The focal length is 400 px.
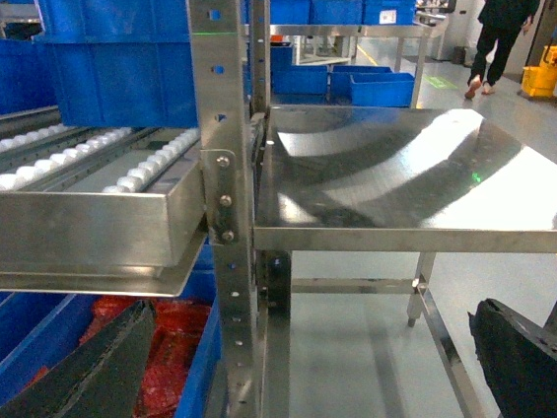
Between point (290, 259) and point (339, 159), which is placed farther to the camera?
point (290, 259)

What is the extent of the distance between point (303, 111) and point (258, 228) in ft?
1.89

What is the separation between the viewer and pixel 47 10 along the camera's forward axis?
2.343 feet

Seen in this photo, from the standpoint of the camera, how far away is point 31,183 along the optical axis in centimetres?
47.2

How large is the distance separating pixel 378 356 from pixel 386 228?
91.2cm

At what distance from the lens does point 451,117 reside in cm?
99.9

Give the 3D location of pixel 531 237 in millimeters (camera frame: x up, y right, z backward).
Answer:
(-39, 346, -541)

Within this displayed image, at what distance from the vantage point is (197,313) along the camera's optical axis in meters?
0.89

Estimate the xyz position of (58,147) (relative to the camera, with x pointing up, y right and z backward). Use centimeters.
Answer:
(12.0, -43.0, -76.9)

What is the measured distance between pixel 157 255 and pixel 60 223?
0.277 feet

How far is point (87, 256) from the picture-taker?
0.34 m

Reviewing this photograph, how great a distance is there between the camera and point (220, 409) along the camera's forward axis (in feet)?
2.37

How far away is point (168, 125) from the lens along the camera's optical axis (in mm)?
780

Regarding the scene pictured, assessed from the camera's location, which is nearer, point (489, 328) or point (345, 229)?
point (489, 328)

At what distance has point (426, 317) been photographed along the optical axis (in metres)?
1.23

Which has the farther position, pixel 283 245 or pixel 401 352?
pixel 401 352

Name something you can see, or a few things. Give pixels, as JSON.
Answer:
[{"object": "person", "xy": [499, 27]}]

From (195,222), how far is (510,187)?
20.86 inches
